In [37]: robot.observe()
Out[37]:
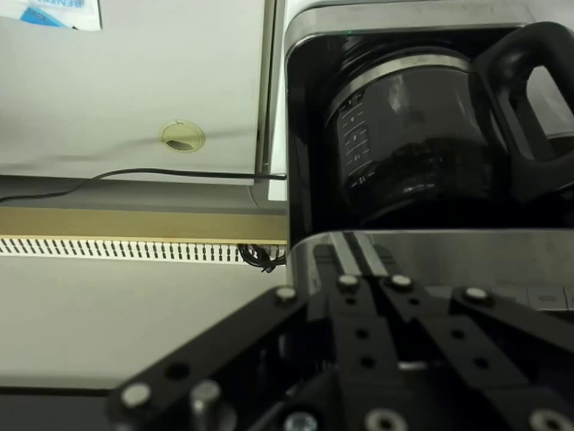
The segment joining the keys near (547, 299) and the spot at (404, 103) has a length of 16.6 centimeters.
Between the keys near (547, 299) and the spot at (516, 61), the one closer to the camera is the keys near (547, 299).
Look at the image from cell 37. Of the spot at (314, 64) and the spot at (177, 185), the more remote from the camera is the spot at (177, 185).
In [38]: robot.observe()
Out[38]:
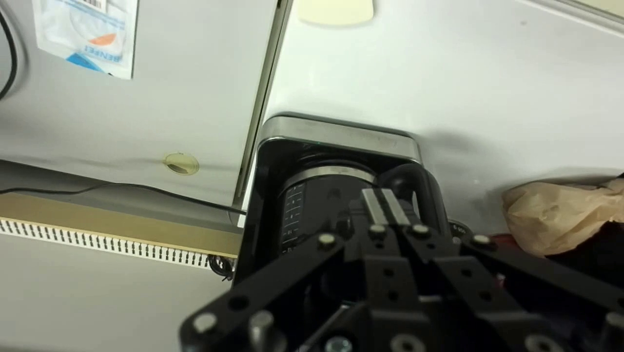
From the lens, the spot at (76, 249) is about 69.9 centimeters away.
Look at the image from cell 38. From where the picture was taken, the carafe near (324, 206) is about 37.4 centimeters away.
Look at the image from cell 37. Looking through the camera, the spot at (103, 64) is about 57.2 centimeters away.
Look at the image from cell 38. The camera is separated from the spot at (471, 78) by 38.2 centimeters.
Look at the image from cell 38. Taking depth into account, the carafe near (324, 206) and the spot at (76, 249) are 58.4 centimeters apart.
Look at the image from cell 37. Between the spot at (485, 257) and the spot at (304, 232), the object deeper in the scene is the spot at (304, 232).
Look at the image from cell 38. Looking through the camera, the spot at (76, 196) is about 73.6 centimeters away.
